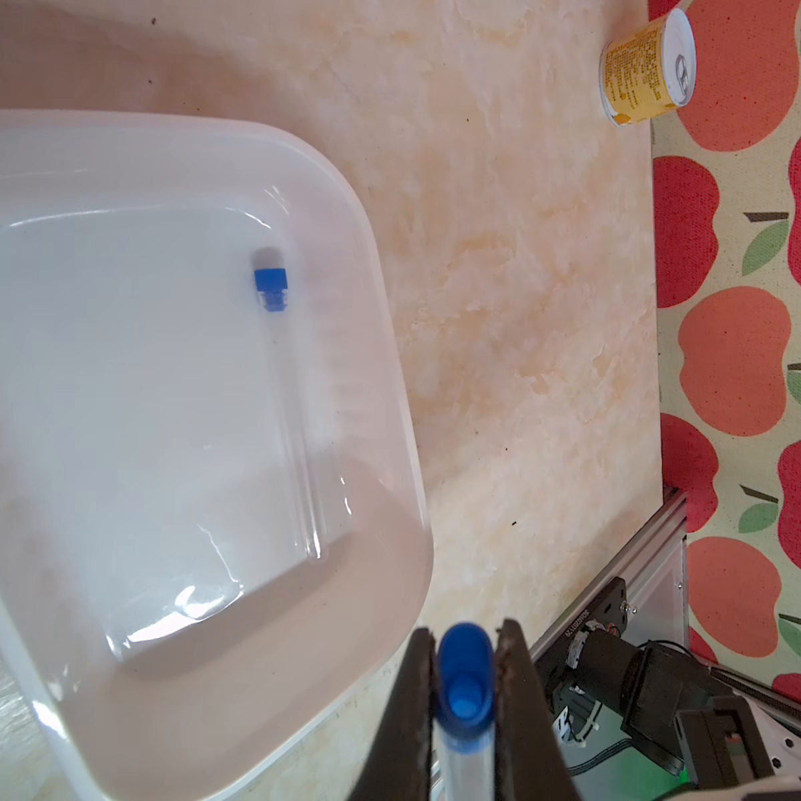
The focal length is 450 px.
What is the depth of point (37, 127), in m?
0.13
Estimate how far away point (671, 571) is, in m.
0.67
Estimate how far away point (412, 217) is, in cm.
30.5
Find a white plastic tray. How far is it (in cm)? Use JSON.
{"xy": [394, 388], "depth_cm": 22.6}
